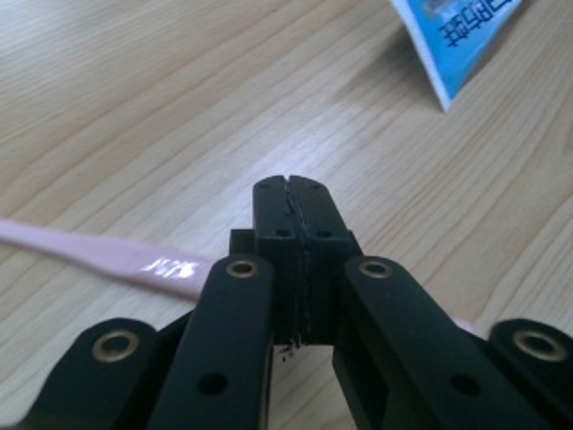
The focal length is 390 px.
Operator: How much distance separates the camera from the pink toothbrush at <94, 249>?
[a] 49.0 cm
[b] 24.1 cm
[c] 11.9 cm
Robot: c
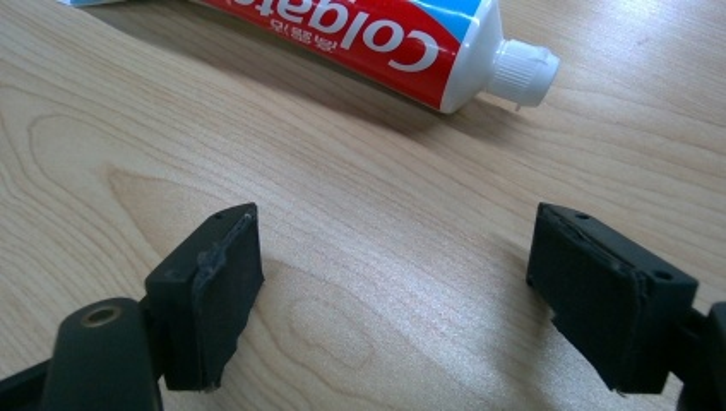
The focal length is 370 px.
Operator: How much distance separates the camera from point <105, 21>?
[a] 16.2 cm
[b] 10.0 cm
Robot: a
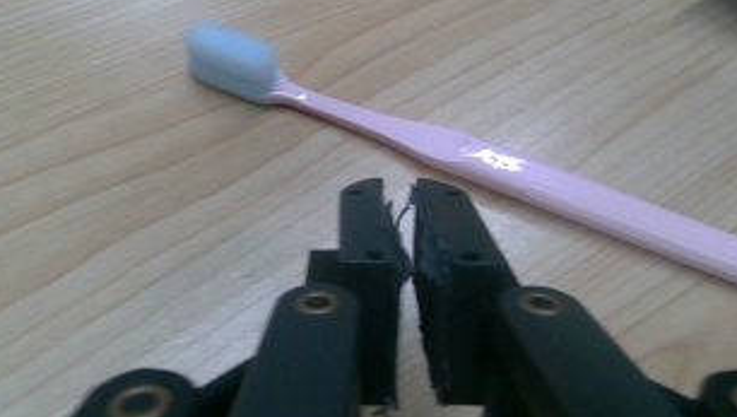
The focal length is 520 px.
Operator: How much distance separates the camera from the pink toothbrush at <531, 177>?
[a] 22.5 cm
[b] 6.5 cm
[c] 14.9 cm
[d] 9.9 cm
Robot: c
